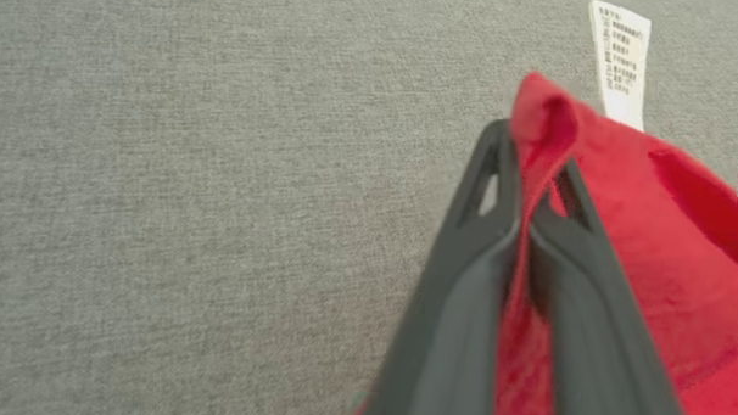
Is the point at <207, 212> set back farther from the camera than the point at <543, 258>?

Yes

Which of the two, the point at <364, 346> or the point at <401, 209>, is further from the camera?

Depth comparison of the point at <364, 346> and the point at <401, 209>: the farther is the point at <401, 209>.

Pick the nearer of the point at <553, 101> and the point at <100, 268>.

Checking the point at <553, 101> against the point at <100, 268>, the one with less depth is the point at <553, 101>.

I'm checking: the point at <736, 136> further than 400 mm from the camera?

No

